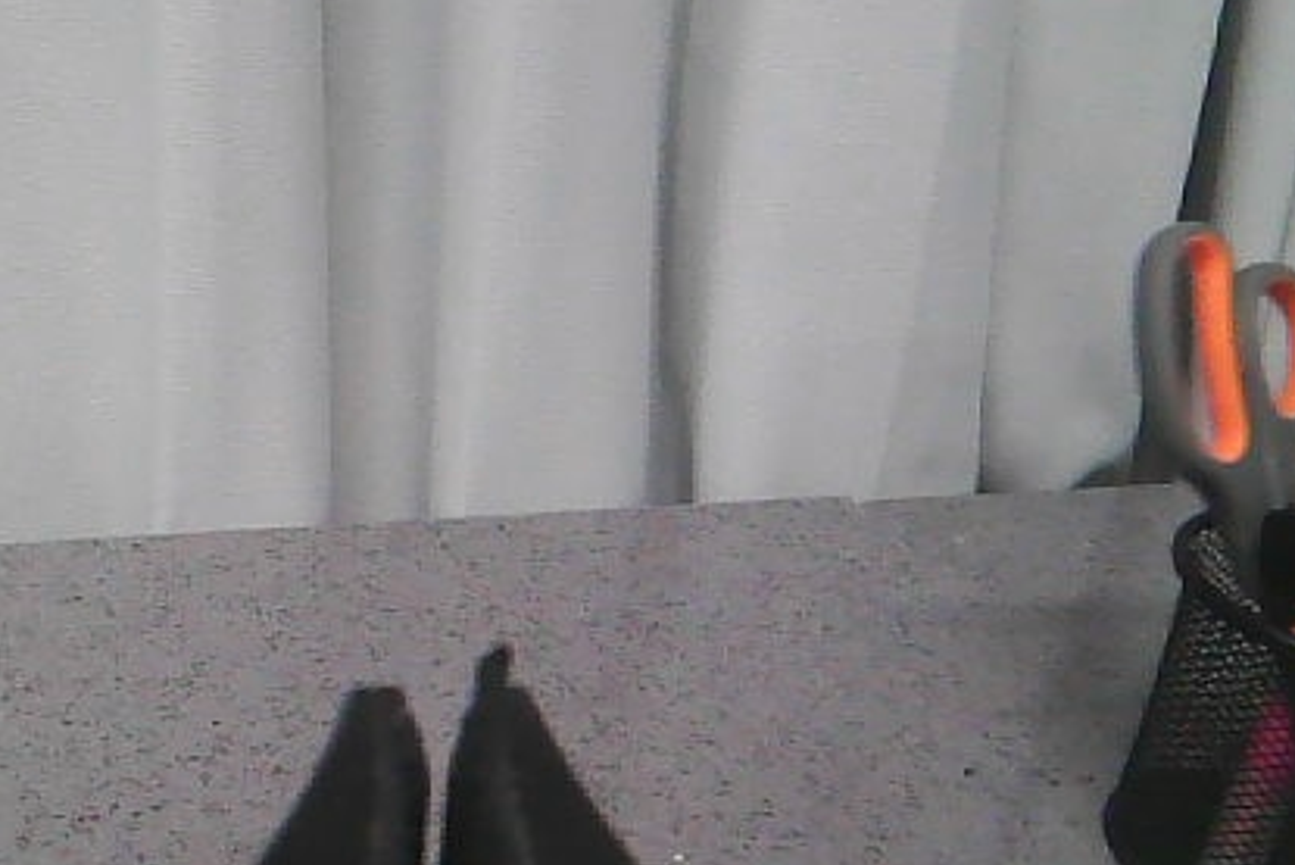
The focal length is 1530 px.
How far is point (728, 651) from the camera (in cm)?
53.6
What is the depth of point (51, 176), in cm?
54.3
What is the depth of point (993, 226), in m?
0.62
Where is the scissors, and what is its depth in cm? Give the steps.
Location: (1227, 429)
Edges: (1232, 263), (1232, 560)
Span in the image = 560 - 263 = 297 px
Physical span: about 7.9 cm
Distance from the camera = focal length * physical span / span in the image = 1530 * 7.9 / 297 = 40.7 cm
